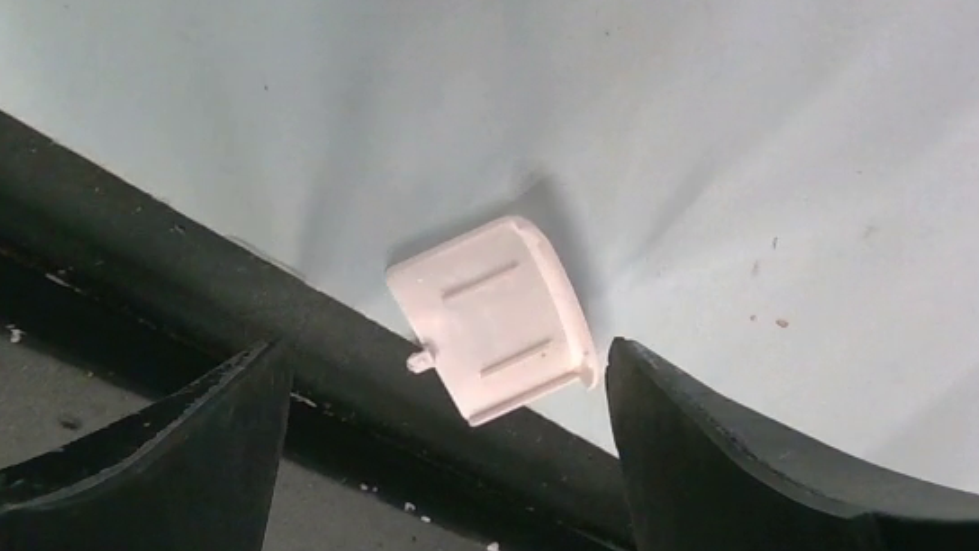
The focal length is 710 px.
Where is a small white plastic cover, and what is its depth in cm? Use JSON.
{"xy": [490, 307], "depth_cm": 16.0}
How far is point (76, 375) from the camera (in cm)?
15.0
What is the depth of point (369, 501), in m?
0.183
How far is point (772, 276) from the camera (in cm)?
16.9
